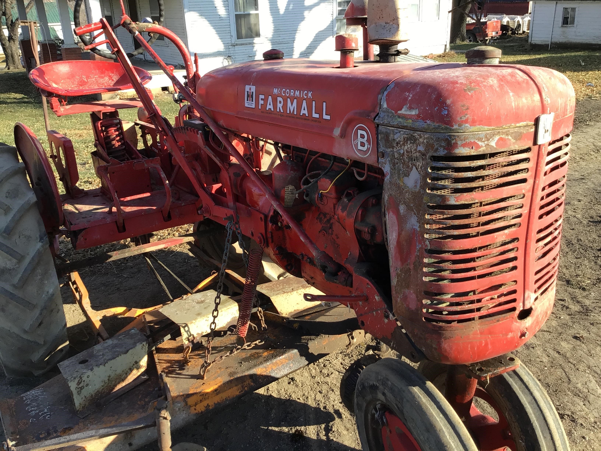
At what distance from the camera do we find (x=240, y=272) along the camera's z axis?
4258 millimetres

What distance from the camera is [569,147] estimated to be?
79.3 inches

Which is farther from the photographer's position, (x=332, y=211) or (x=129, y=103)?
(x=129, y=103)

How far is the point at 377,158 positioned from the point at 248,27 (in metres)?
13.8

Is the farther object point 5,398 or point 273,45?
point 273,45

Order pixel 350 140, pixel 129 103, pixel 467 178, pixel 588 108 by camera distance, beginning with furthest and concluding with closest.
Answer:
pixel 588 108
pixel 129 103
pixel 350 140
pixel 467 178

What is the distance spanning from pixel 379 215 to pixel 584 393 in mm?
1938

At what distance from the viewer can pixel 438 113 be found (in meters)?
1.66

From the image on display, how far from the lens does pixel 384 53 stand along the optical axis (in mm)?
2588

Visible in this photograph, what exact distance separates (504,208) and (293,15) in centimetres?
1469

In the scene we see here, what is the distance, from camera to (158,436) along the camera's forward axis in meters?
2.29

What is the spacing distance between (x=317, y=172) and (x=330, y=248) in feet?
1.18

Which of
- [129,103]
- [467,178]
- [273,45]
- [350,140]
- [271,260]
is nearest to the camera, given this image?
[467,178]

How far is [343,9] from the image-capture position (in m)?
16.1

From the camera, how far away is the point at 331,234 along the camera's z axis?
2426 mm

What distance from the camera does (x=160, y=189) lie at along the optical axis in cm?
422

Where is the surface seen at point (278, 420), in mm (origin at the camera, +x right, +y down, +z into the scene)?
(-123, 1102, 2992)

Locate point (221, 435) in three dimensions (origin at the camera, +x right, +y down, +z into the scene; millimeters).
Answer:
(-433, 1155, 2904)

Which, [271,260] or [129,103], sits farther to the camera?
[129,103]

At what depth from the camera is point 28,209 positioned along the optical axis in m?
3.06

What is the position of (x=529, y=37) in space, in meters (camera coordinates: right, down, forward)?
(10.27, -8.42, 23.70)

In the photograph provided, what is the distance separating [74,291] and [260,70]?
201 centimetres

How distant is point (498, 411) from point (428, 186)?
1.27 m
